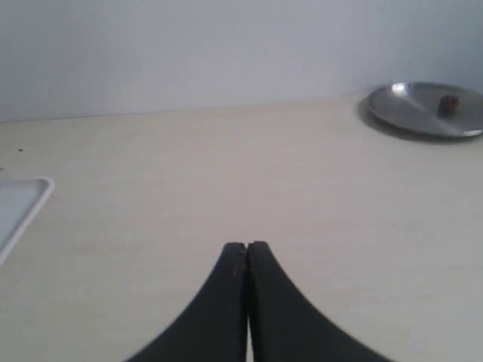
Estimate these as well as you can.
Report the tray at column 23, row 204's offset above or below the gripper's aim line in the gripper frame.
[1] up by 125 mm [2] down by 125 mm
2
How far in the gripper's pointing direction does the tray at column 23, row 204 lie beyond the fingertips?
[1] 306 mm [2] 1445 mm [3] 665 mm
1
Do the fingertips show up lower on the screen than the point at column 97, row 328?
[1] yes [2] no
2
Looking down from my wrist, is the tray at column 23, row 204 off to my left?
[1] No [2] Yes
2
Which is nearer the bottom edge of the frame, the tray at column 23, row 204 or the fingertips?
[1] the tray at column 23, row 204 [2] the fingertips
2
